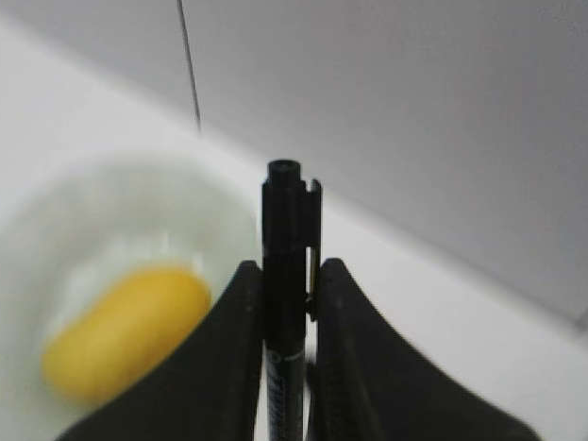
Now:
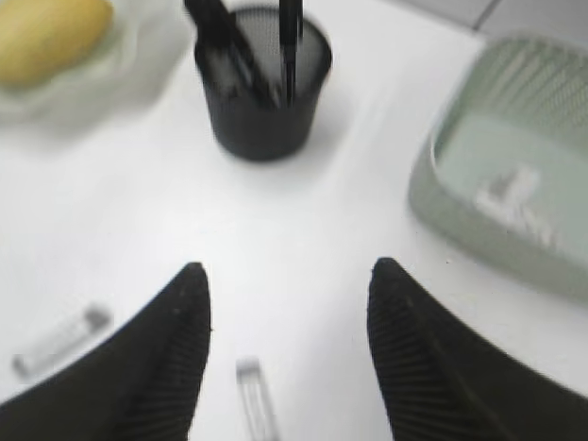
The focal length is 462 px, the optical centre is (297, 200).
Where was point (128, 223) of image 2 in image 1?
out of view
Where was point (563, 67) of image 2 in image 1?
out of view
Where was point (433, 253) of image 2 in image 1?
out of view
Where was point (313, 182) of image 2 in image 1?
out of view
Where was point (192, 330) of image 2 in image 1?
on the gripper
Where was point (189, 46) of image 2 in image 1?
hidden
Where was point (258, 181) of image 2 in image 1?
out of view
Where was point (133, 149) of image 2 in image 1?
out of view
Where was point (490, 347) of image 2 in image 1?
on the gripper
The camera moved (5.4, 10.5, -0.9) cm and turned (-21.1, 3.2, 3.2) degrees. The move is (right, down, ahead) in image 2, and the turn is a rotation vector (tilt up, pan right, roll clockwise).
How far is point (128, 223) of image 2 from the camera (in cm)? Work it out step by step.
Same point in image 1: out of view, so can't triangulate
Depth ≈ 31.7 cm
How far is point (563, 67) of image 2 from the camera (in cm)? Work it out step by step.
Same point in image 1: out of view, so can't triangulate
Depth ≈ 31.1 cm
